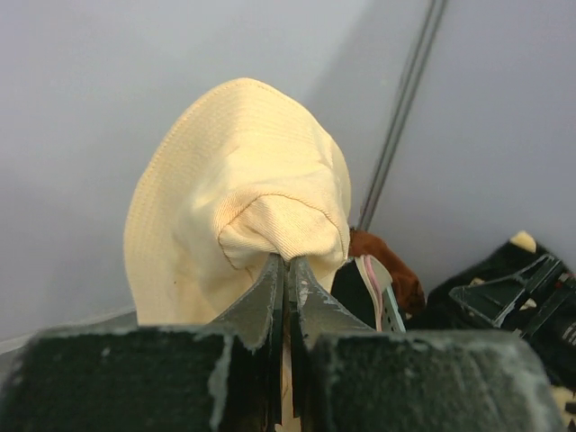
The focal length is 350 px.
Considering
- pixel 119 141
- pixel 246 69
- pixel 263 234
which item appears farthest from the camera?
pixel 246 69

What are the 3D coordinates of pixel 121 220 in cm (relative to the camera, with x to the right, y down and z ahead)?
(-30.1, 1.0, 61.3)

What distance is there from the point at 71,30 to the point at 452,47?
668 millimetres

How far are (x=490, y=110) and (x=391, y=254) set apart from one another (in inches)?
15.20

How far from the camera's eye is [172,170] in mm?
181

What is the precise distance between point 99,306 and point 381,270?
0.554 meters

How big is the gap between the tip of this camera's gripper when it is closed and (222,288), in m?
0.034

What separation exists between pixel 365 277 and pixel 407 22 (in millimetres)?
510

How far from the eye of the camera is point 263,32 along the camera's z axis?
54.8 cm

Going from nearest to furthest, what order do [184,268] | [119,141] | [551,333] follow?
[184,268] < [551,333] < [119,141]

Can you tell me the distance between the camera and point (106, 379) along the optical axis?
0.031 m

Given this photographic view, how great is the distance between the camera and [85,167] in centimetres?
53.0

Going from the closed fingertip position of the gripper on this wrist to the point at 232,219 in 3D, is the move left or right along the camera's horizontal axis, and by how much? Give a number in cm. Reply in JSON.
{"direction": "left", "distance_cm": 2.2}

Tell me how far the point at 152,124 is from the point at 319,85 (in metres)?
0.314

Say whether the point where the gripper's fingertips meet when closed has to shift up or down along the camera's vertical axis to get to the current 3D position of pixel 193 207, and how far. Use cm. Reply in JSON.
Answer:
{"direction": "up", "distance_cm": 2.3}

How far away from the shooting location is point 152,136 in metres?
0.555

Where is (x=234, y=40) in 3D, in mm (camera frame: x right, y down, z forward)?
(-90, -266, 530)

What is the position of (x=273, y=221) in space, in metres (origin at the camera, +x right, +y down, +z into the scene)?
(-0.008, 0.003, 0.137)

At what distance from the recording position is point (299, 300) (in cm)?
9.5

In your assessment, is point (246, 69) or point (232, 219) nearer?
point (232, 219)

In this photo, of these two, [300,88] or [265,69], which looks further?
[300,88]

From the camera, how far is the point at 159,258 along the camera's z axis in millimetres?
179

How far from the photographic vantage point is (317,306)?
0.090 meters

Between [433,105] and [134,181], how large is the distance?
25.03 inches

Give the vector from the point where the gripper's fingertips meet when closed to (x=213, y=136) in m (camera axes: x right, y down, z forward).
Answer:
(-0.038, -0.059, 0.027)

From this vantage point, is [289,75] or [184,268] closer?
[184,268]

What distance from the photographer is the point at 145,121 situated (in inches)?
21.06
